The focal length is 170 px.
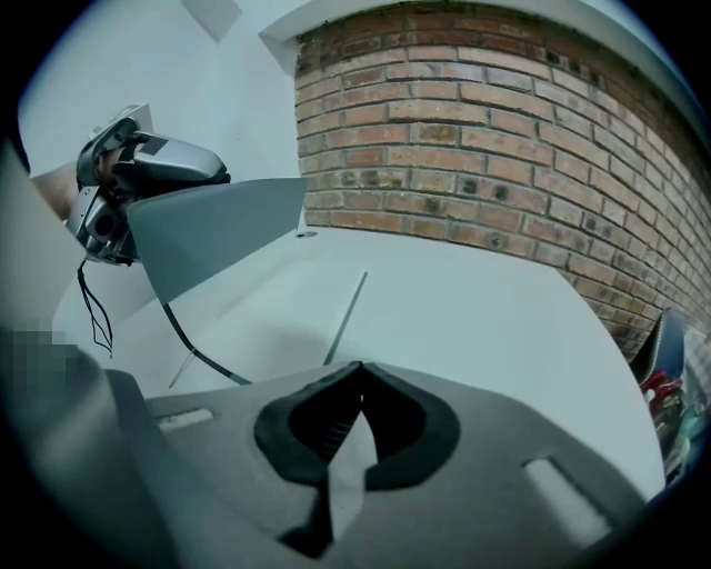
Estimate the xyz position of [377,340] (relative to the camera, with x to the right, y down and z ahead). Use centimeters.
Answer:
(1.9, 6.1, 16.7)

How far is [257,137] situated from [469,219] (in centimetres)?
61.1

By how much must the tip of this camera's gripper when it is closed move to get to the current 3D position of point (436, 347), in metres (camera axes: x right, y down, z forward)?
(0.085, 0.014, 0.049)

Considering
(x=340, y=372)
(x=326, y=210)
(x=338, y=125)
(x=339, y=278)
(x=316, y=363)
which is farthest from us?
(x=326, y=210)

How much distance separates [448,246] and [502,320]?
26.6 cm

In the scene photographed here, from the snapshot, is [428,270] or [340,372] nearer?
[340,372]

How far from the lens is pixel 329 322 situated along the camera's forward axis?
0.616 feet

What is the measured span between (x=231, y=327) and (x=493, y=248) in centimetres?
56.7

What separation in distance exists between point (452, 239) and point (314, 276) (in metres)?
0.365

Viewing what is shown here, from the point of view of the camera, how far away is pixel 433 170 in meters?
0.348

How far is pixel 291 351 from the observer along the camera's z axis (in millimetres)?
154

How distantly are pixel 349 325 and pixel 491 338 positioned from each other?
16.5 cm

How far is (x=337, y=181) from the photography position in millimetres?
461

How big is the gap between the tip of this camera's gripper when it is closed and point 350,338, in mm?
63

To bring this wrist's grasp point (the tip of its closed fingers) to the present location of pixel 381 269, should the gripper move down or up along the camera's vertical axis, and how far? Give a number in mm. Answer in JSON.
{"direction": "up", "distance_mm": 74}

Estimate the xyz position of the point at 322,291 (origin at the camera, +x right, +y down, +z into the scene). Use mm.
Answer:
(-52, 15, 239)

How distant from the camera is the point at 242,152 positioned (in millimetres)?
326

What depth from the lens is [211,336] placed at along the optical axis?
0.528 ft

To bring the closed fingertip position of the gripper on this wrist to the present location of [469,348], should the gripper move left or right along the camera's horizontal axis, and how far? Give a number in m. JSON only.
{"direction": "right", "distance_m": 0.122}

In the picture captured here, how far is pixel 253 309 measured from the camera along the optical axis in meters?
0.205

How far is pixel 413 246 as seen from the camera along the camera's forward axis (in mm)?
390

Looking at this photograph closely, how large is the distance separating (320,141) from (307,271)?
0.422 meters

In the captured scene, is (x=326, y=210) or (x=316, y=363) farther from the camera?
(x=326, y=210)

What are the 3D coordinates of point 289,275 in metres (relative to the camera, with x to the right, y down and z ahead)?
(-0.121, -0.011, 0.282)

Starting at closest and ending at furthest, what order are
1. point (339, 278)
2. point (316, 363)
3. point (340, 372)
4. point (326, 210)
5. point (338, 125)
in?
point (340, 372) < point (316, 363) < point (339, 278) < point (338, 125) < point (326, 210)

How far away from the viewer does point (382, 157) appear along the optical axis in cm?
37.9
